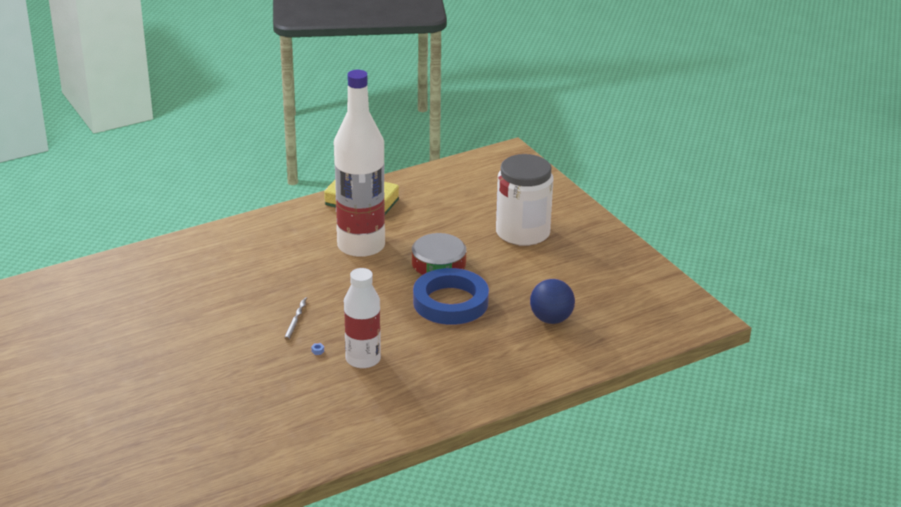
The camera sees the bottle @ [360, 174] at a depth of 2.32 metres.
The point at [341, 159] lies at a distance from the point at [652, 102] of about 2.31 metres.
Straight-line distance, the bottle @ [360, 174] to the point at [514, 227]: 0.27 metres.
From the viewpoint of this photo, the point at [373, 354] is 2.16 metres away.
From the lens, the point at [514, 227] is about 2.41 metres away.
Along the camera's viewing axis, the point at [531, 239] is 2.42 metres out.
The estimated distance from the point at [531, 239] to the point at [373, 202] is 0.26 metres.
